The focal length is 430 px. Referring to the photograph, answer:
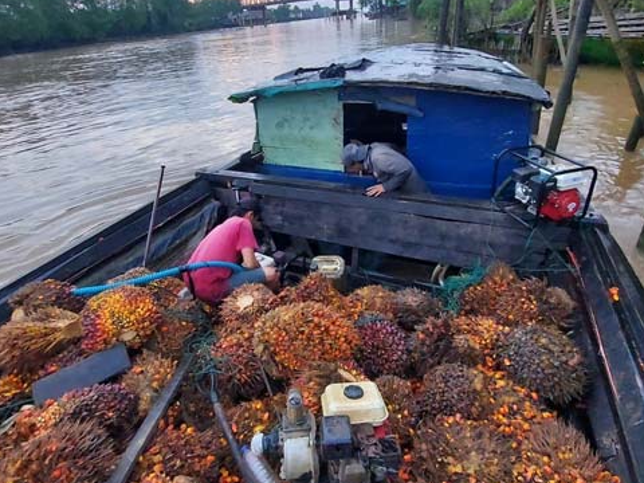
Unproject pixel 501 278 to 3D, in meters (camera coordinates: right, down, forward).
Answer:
(1.67, 0.35, 3.97)

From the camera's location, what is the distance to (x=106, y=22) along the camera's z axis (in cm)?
6735

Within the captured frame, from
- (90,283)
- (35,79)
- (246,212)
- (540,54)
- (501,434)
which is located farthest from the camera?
(35,79)

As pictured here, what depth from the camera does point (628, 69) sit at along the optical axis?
30.3ft

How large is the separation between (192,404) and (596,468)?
2490 mm

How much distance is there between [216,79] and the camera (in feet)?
87.4

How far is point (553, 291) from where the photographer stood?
385 cm

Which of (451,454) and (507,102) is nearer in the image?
(451,454)

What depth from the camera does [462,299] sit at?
4.16m

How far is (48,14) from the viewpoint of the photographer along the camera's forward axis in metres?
58.9

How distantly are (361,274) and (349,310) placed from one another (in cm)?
171

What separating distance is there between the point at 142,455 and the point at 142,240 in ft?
11.9

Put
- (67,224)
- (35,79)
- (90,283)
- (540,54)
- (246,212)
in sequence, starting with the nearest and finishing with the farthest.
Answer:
(90,283), (246,212), (67,224), (540,54), (35,79)

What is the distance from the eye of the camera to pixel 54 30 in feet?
191

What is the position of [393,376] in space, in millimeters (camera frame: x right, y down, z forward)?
(519, 975, 3045)

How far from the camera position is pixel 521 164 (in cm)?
534

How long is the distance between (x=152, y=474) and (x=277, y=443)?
74 cm

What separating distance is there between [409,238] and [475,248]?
774 mm

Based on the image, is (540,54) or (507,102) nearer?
(507,102)

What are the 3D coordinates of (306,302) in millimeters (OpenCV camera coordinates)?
(-123, 502, 3472)

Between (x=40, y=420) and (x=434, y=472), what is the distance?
239cm

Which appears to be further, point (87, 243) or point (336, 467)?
point (87, 243)

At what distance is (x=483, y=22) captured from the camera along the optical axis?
29383 millimetres
